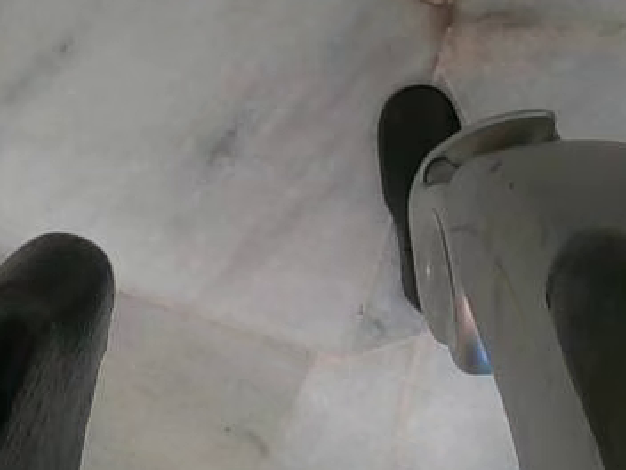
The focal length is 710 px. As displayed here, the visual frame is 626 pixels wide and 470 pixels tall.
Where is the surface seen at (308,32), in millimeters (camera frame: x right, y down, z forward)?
(-3, -163, 583)

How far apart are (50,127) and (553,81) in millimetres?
418

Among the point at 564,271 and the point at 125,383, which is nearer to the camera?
the point at 564,271

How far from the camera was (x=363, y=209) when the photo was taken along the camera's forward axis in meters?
0.614

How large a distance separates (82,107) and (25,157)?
0.067 metres

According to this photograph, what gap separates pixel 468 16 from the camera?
1.898 ft

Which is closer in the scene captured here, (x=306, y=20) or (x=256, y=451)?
(x=306, y=20)

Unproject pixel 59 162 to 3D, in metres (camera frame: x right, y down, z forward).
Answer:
(-0.217, -0.061, 0.607)

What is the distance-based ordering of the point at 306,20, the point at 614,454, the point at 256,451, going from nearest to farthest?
the point at 614,454, the point at 306,20, the point at 256,451

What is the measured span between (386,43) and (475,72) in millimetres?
76

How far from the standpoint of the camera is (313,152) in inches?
23.79

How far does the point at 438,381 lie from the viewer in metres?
0.644

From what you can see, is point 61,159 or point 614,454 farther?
point 61,159

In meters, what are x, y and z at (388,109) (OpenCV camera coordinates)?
(0.062, -0.102, 0.593)

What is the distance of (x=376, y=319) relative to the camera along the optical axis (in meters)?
0.635

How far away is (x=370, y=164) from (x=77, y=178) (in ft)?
0.825

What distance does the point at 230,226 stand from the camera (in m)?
0.619

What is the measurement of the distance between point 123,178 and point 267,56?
161mm

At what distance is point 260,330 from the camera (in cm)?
63.8

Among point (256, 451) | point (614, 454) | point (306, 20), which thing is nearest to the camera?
point (614, 454)

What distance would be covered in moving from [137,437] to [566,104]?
476 millimetres

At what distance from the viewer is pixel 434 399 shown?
0.647 metres

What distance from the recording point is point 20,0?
574 millimetres
